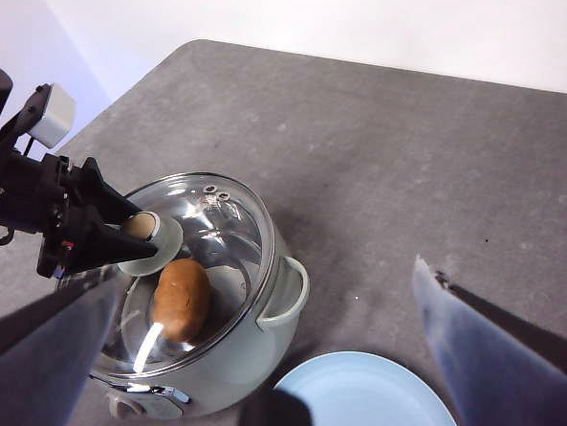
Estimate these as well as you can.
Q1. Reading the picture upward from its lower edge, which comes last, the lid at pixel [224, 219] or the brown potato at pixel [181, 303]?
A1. the lid

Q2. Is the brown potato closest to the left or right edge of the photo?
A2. left

